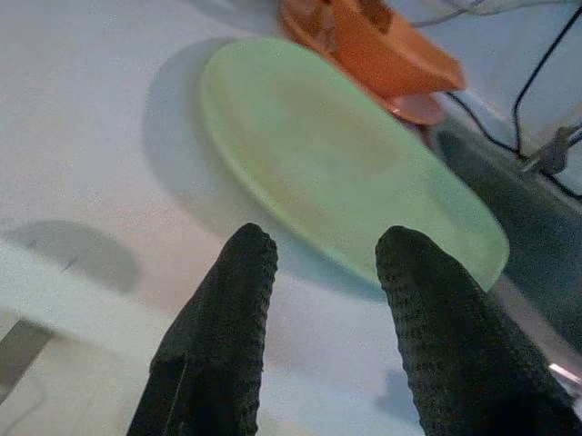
Q1. Measure the surface at <29, 256> to the surface at <492, 233>, straight line.
A1. 28.5 centimeters

Q2. What's the extra depth of the surface at <339, 99> beyond the surface at <425, 406>?
A2. 24.5 centimeters

Q3. Which one is closer to the lens, the surface at <492, 233> or the surface at <29, 256>, in this image?
A3. the surface at <29, 256>

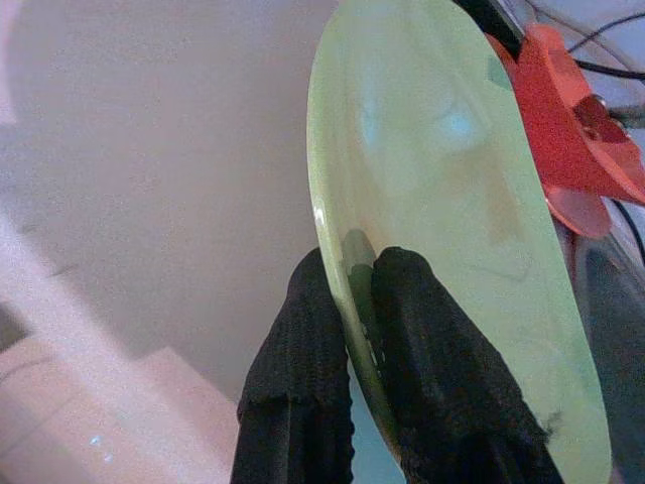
Q4. Measure the surface at <295, 360> to the surface at <499, 213>, straight line.
A4. 16.6 centimeters

Q5. What's the extra depth of the surface at <499, 213> beyond the surface at <295, 360>?
A5. 13.6 centimeters

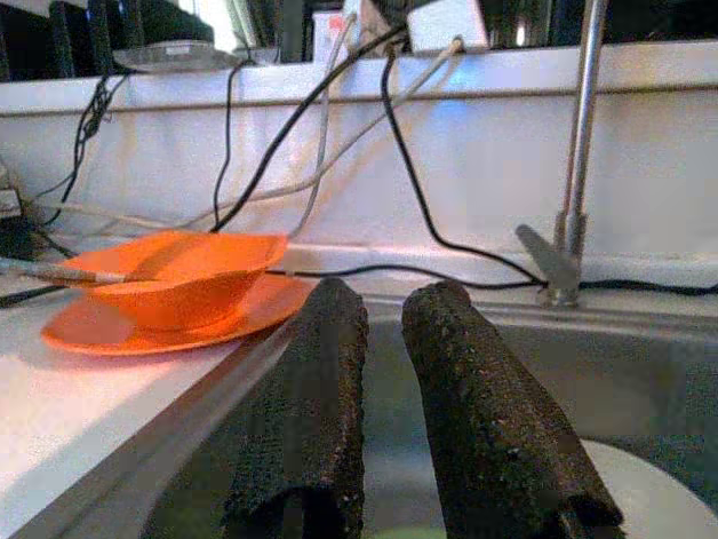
Q6. Measure the surface at <639, 294> to the surface at <582, 189>, straight line.
A6. 13.2 centimeters

Q7. What's the extra depth of the surface at <293, 228> beyond the surface at <161, 497>?
A7. 31.6 centimeters

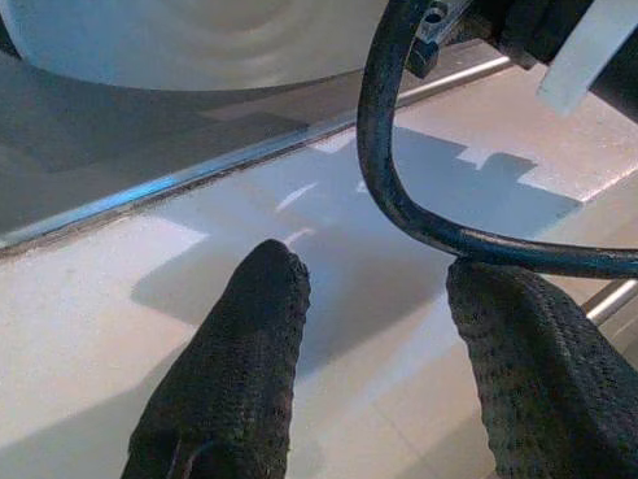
Q8. Measure the surface at <11, 160> to the surface at <429, 164>, straight line.
A8. 12.7 centimeters

Q9. What's the extra depth of the surface at <429, 164> beyond the surface at <479, 290>?
A9. 8.3 centimeters

